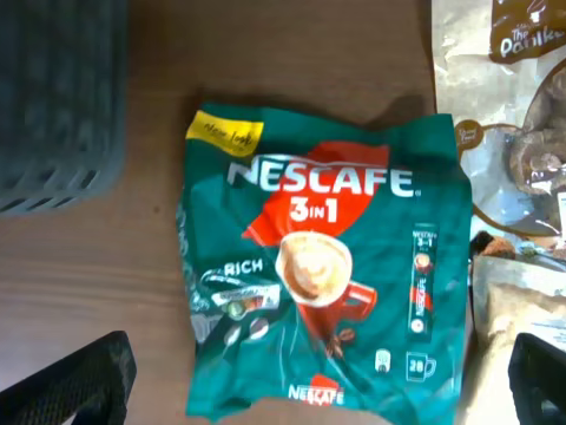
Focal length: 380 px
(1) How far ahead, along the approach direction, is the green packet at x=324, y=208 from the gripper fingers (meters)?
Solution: 0.157 m
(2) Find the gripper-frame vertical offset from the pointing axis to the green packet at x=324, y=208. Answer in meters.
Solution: down 0.031 m
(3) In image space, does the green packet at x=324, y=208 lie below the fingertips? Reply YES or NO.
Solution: NO
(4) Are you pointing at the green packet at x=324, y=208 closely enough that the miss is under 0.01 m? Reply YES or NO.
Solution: NO
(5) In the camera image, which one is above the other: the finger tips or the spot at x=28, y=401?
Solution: the finger tips
